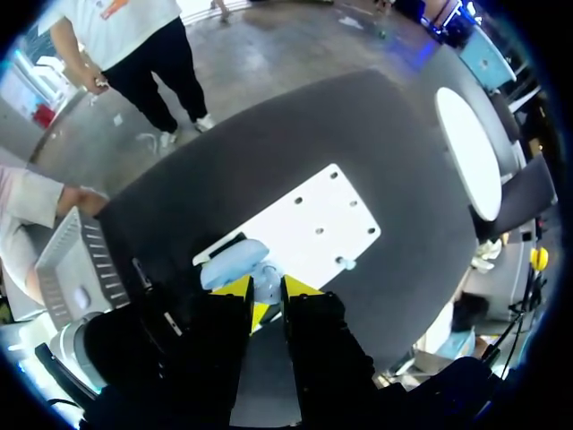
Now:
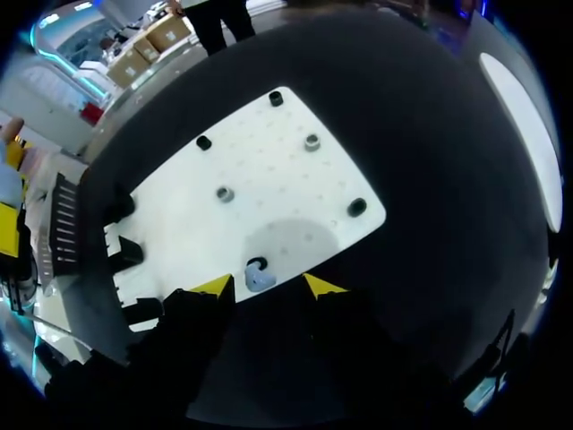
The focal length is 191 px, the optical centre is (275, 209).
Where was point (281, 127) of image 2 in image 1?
[339, 193]
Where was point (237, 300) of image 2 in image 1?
[331, 278]
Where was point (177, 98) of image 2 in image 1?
[245, 148]
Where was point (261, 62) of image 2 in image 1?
[311, 132]
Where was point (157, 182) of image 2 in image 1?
[262, 224]
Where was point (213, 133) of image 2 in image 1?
[300, 192]
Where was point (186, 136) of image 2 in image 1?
[275, 190]
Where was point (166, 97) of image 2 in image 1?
[226, 141]
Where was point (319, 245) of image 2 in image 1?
[360, 247]
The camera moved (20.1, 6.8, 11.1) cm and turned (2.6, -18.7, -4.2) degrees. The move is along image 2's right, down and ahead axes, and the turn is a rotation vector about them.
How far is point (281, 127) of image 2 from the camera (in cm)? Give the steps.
Match in image 1: (339, 193)
Lens distortion: small
Corrected for the turn = (339, 193) rotated by (-2.6, 18.7, 4.2) degrees = (421, 208)
Parallax in x = 421 - 281 = 140 px
Pixels from centre = 421 - 275 = 146 px
Depth = (focal length * move right - pixels from centre * move ahead) / parallax = (191 * 20.1 - 146 * 11.1) / 140 = (3839.1 - 1620.6) / 140 = 2218.5 / 140 = 15.8 cm
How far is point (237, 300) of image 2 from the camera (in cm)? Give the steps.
Match in image 1: (331, 278)
Lens distortion: too large to triangulate
Estimated depth ≈ 13.2 cm
